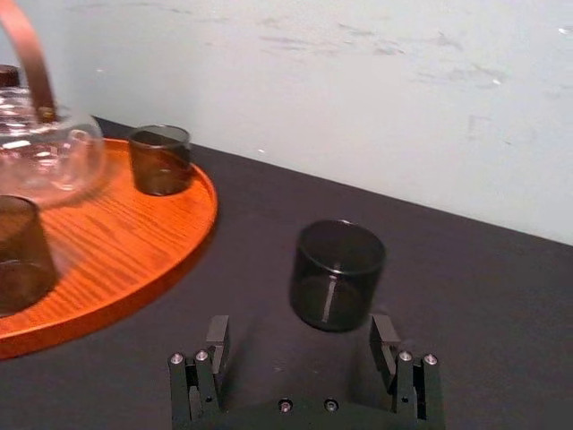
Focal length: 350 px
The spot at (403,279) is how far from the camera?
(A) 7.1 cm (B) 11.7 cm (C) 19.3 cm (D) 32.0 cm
(D)
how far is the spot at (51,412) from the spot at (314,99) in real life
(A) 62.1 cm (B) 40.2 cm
(B)
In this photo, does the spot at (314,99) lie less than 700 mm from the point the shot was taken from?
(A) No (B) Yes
(B)
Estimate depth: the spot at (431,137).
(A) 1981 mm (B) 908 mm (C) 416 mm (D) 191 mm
(C)
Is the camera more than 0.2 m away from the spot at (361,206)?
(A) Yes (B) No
(A)
